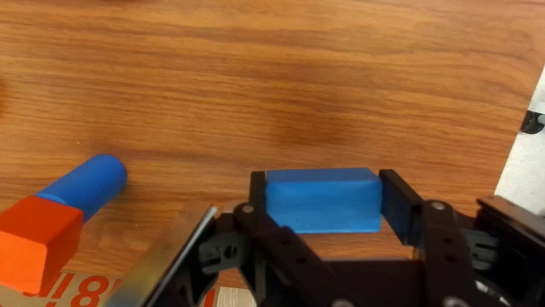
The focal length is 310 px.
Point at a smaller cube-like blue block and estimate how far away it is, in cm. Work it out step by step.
Pixel: (322, 201)
Edge pixels: (323, 169), (324, 233)
Apparent size = √((324 - 323)² + (233 - 169)²) = 64 px
Physical size ≈ 3.3 cm
Depth = focal length · physical size / apparent size = 310 · 3.3 / 64 = 16.0 cm
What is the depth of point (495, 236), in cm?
11.1
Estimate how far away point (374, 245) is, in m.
0.24
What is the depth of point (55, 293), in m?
0.24
